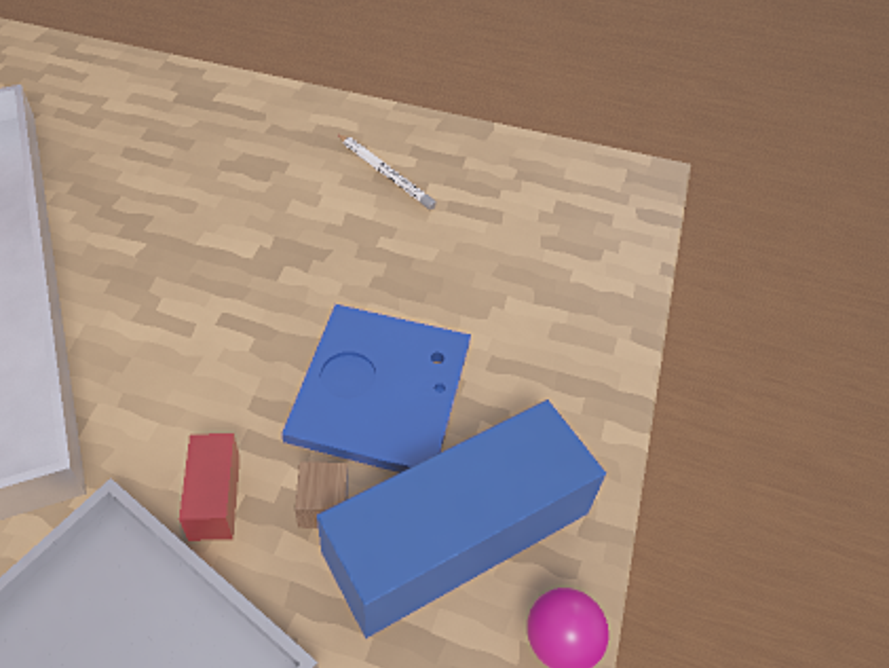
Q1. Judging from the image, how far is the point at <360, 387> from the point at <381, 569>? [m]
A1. 0.151 m

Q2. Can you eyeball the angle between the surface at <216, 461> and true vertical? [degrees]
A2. 90°

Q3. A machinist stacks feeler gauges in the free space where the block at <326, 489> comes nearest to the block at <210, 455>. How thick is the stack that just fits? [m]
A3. 0.039 m

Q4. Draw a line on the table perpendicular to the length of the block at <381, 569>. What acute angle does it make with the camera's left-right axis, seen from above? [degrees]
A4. 54°

